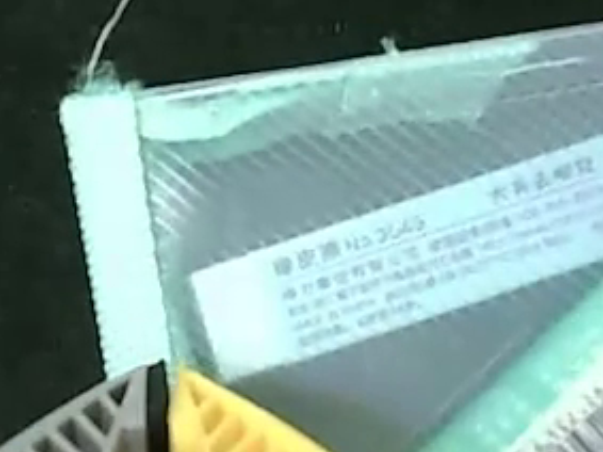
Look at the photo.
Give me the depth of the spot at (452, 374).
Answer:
The distance between the lens and the spot at (452, 374) is 151 mm.
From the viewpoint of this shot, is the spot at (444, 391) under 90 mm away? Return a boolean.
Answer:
false
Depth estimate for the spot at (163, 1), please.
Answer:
From where the picture was taken, the spot at (163, 1) is about 161 mm away.
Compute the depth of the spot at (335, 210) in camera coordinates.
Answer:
The spot at (335, 210) sits 156 mm from the camera.
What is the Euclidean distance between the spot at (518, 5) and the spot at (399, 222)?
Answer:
The spot at (518, 5) and the spot at (399, 222) are 39 mm apart.
